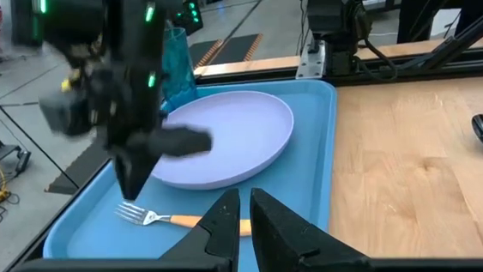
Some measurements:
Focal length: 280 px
To look directly at the fork at pixel [135, 214], should a person facing the camera head-on turn right or left?
Right.
To move the fork at pixel [135, 214] off the picture by the shortest route, should it be slid right or left?
Left.
